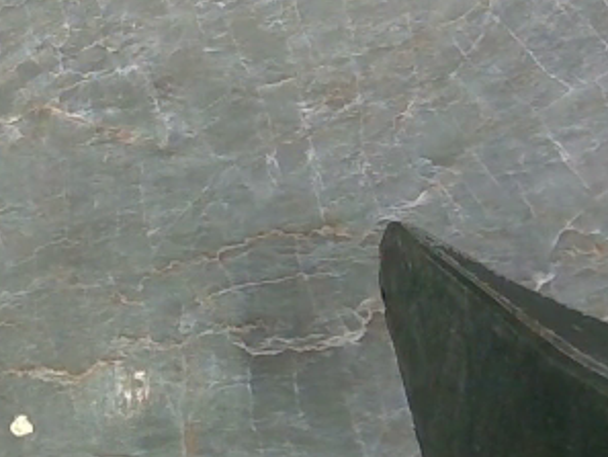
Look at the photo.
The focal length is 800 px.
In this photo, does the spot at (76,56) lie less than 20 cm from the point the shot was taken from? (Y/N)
N.
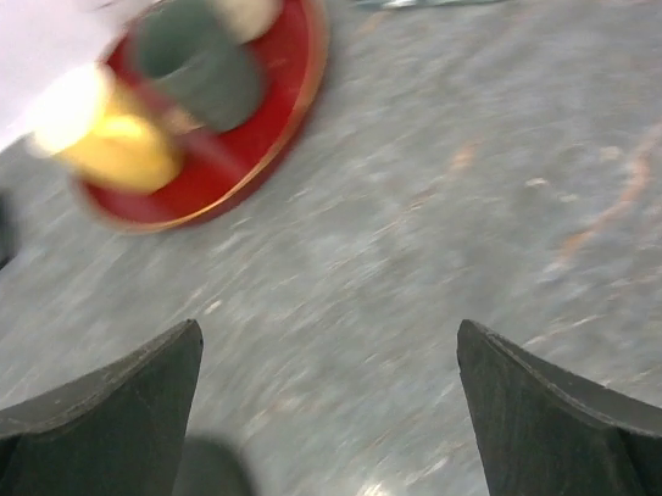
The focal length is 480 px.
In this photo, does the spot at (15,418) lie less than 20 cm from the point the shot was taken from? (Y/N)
Y.
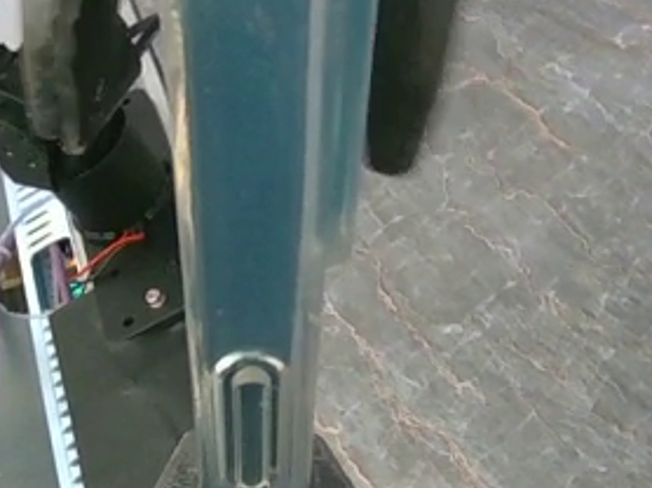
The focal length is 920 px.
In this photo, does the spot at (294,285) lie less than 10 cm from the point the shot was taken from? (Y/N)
Y.
